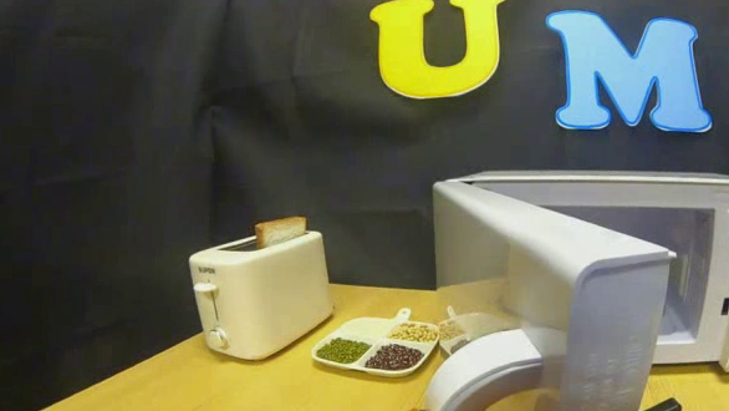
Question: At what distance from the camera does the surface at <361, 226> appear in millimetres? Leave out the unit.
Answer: 896

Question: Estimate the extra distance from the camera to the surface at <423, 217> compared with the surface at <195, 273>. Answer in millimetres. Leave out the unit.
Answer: 318

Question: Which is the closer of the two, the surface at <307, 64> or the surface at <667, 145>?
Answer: surface at <667, 145>

